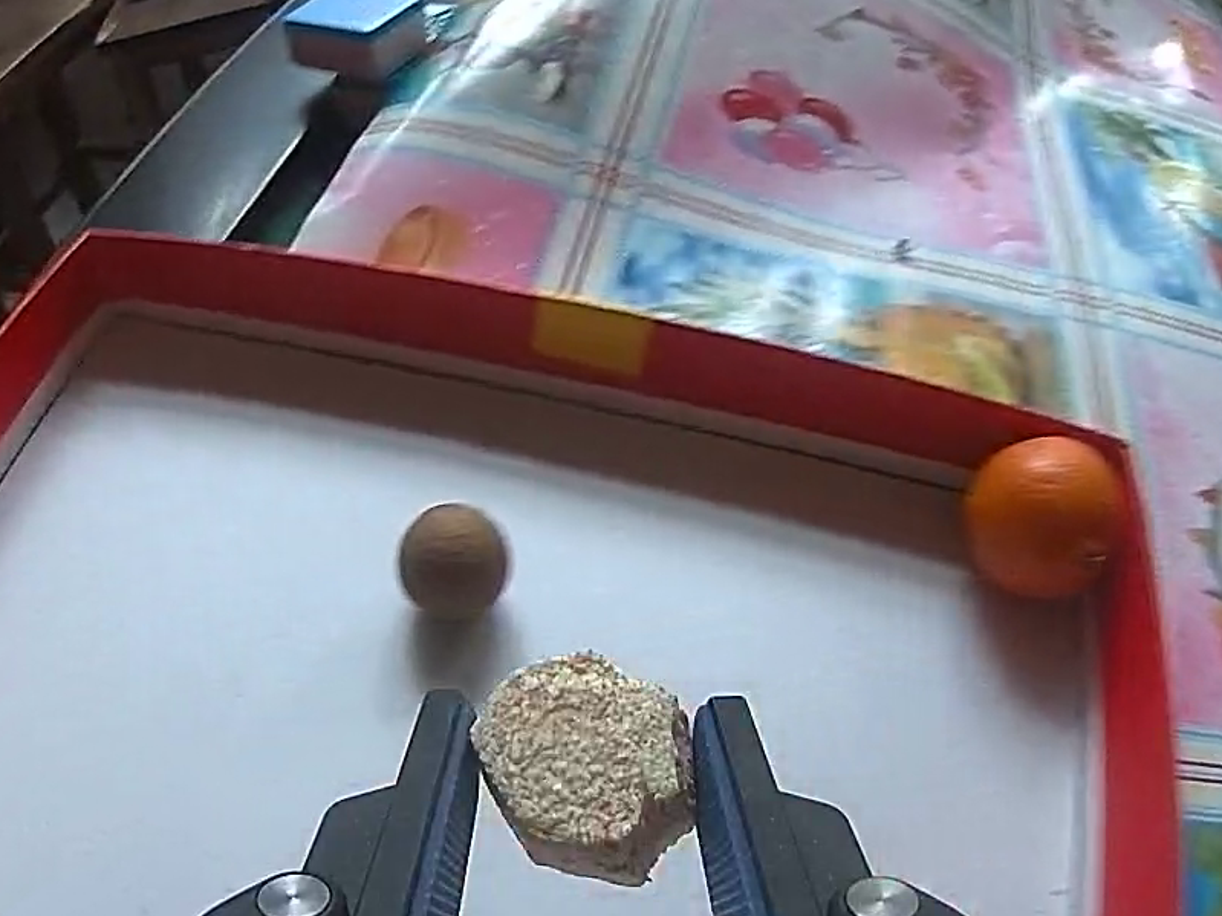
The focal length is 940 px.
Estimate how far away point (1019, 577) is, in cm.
17.7
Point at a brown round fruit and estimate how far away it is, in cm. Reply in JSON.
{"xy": [451, 557], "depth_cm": 16.8}
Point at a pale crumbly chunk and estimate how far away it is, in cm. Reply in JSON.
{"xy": [588, 750], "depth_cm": 11.0}
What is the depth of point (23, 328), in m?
0.20
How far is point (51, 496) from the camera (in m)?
0.20
